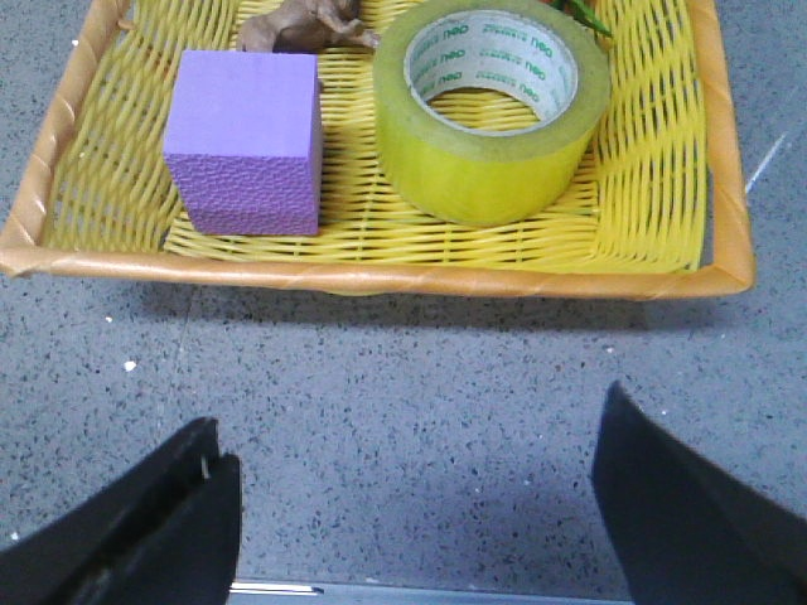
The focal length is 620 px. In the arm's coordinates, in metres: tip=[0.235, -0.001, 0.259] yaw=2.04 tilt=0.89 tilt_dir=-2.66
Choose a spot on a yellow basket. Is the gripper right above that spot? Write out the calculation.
Yellow basket: pixel (380, 271)
Spot straight below the gripper: (425, 563)
Offset right in the image ≈ -0.013 m
Offset up in the image ≈ 0.092 m
Image right, in the arm's axes = (cos(yaw), sin(yaw)) = (cos(2.04), sin(2.04)) = (-0.452, 0.892)
Image up, in the arm's axes = (-sin(yaw), cos(yaw)) = (-0.892, -0.452)
Move = offset right · image right + offset up · image up = -0.013 · (-0.452, 0.892) + 0.092 · (-0.892, -0.452) = (-0.076, -0.053) m
New position = tip + move = (0.235, -0.001) + (-0.076, -0.053) = (0.159, -0.054) m
Length of the move = √((-0.076)² + (-0.053)²) = 0.093 m
Lined up (within 0.02 m)? 0.093 ≥ 0.02, so no
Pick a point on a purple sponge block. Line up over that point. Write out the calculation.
Purple sponge block: pixel (243, 141)
Spot straight below the gripper: (425, 563)
Offset right in the image ≈ -0.068 m
Offset up in the image ≈ 0.150 m
Image right, in the arm's axes = (cos(yaw), sin(yaw)) = (cos(2.04), sin(2.04)) = (-0.452, 0.892)
Image up, in the arm's axes = (-sin(yaw), cos(yaw)) = (-0.892, -0.452)
Move = offset right · image right + offset up · image up = -0.068 · (-0.452, 0.892) + 0.150 · (-0.892, -0.452) = (-0.103, -0.128) m
New position = tip + move = (0.235, -0.001) + (-0.103, -0.128) = (0.132, -0.129) m
Length of the move = √((-0.103)² + (-0.128)²) = 0.164 m
Lined up to begin with (within 0.02 m)? 0.164 ≥ 0.02, so no
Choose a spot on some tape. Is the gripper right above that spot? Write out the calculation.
Tape: pixel (493, 109)
Spot straight below the gripper: (425, 563)
Offset right in the image ≈ 0.047 m
Offset up in the image ≈ 0.232 m
Image right, in the arm's axes = (cos(yaw), sin(yaw)) = (cos(2.04), sin(2.04)) = (-0.452, 0.892)
Image up, in the arm's axes = (-sin(yaw), cos(yaw)) = (-0.892, -0.452)
Move = offset right · image right + offset up · image up = 0.047 · (-0.452, 0.892) + 0.232 · (-0.892, -0.452) = (-0.228, -0.063) m
New position = tip + move = (0.235, -0.001) + (-0.228, -0.063) = (0.007, -0.064) m
Length of the move = √((-0.228)² + (-0.063)²) = 0.237 m
Lined up (within 0.02 m)? 0.237 ≥ 0.02, so no
